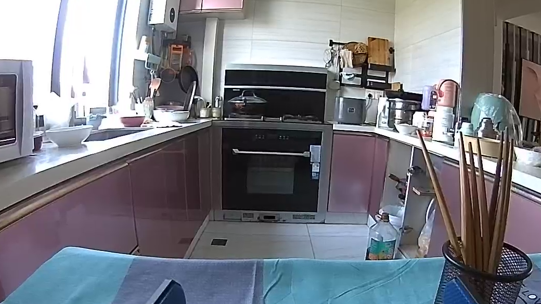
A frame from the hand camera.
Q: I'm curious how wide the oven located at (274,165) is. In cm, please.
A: The oven located at (274,165) is approximately 80 centimetres in width.
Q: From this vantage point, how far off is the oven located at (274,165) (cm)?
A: Judging by eye, the oven located at (274,165) is 231 centimetres from the camera.
